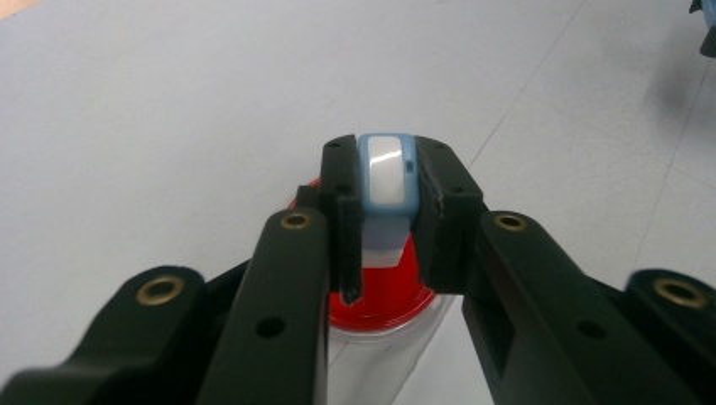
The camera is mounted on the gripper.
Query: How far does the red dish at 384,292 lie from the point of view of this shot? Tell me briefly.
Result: 15.0 centimetres.
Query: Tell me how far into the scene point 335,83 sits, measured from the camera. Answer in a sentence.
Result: I'd say 22.3 centimetres.
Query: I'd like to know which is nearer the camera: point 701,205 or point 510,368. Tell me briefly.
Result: Point 510,368.
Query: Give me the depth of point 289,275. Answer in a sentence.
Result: I'd say 6.4 centimetres.
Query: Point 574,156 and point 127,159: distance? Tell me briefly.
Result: 24.4 centimetres
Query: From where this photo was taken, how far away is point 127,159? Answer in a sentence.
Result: It's about 18.9 centimetres away.
